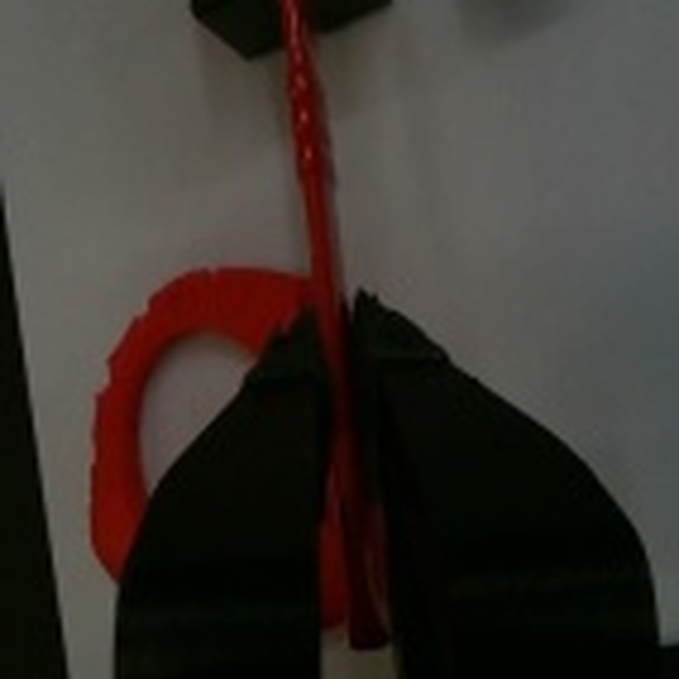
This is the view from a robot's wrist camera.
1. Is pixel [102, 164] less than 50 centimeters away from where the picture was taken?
Yes
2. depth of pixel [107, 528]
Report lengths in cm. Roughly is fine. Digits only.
23
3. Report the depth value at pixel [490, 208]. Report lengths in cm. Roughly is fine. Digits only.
20
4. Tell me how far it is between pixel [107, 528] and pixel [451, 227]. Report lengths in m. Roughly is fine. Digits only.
0.12
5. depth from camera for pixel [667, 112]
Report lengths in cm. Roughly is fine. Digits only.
19
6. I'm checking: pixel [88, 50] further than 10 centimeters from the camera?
Yes
